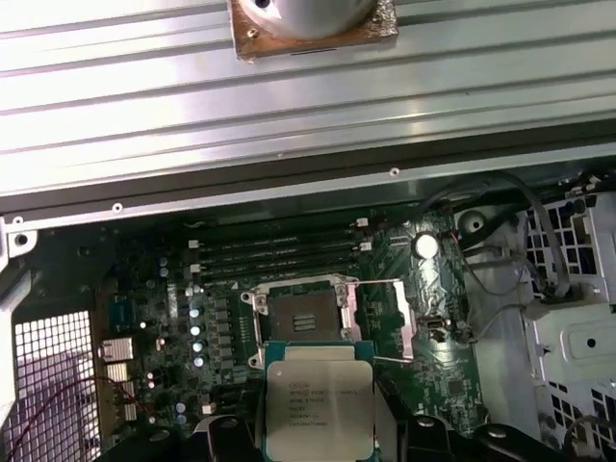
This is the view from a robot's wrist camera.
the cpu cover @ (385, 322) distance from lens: 328 mm
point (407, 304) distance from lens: 274 mm
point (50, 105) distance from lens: 371 mm
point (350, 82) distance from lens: 370 mm
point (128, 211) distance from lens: 186 mm
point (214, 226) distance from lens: 335 mm
